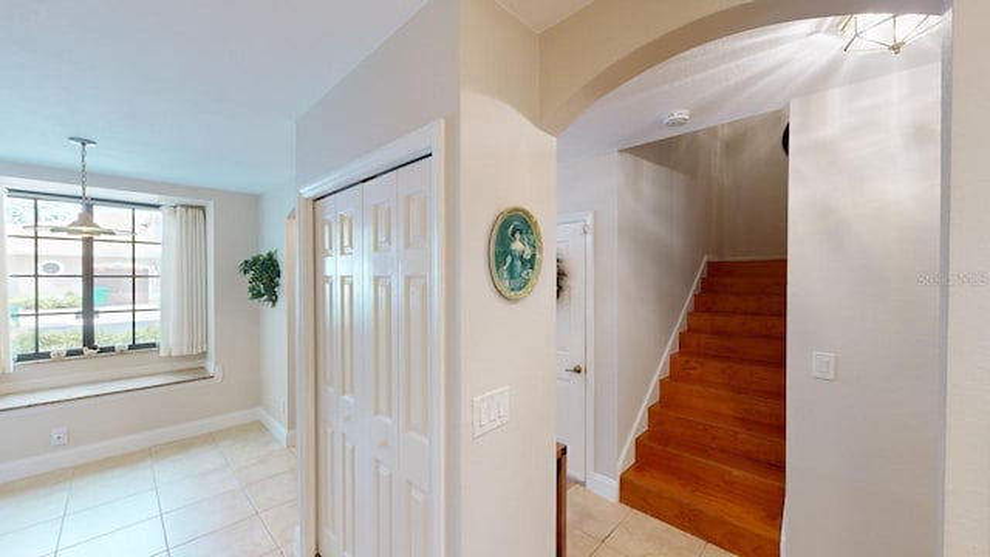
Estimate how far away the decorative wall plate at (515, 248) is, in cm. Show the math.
Edge pixels: (515, 207), (515, 301)
Physical span ≈ 32.6 cm
Span in the image = 301 - 207 = 94 px
Focal length ≈ 370 px
Depth = focal length · physical span / span in the image = 370 · 32.6 / 94 = 128.3 cm
